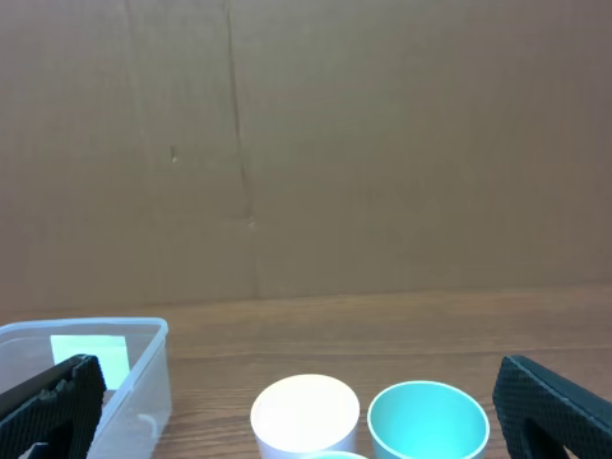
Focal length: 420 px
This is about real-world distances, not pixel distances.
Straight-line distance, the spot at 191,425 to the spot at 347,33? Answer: 0.498m
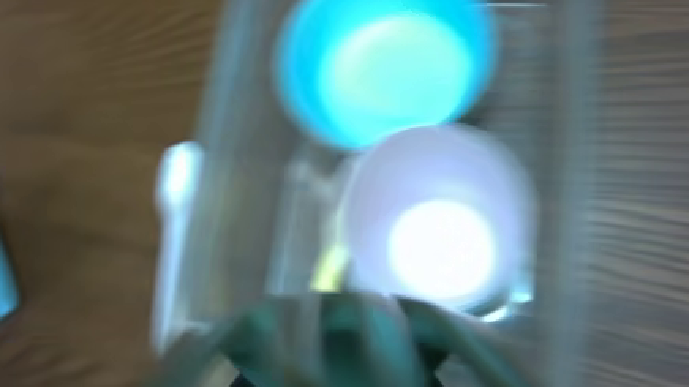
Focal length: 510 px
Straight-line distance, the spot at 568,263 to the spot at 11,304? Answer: 0.402m
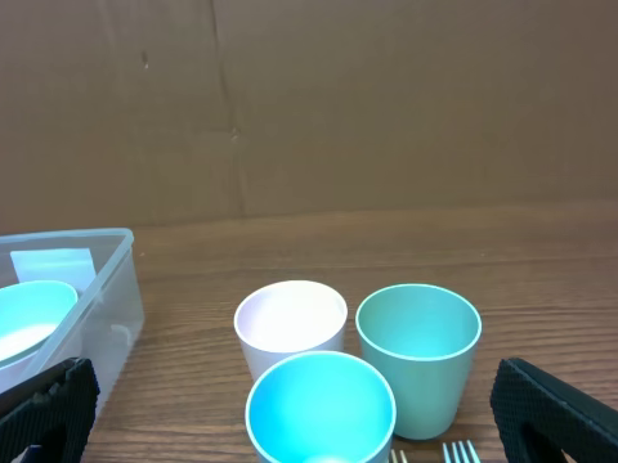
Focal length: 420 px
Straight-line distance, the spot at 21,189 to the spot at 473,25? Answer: 0.677m
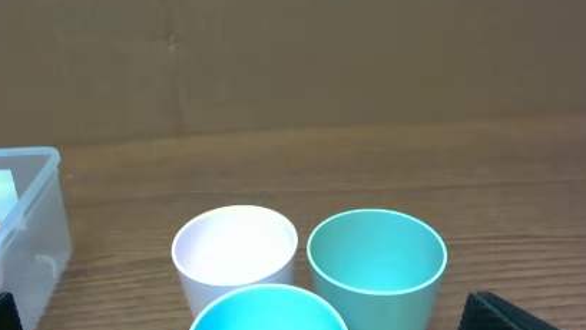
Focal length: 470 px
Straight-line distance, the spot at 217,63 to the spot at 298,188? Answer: 0.203m
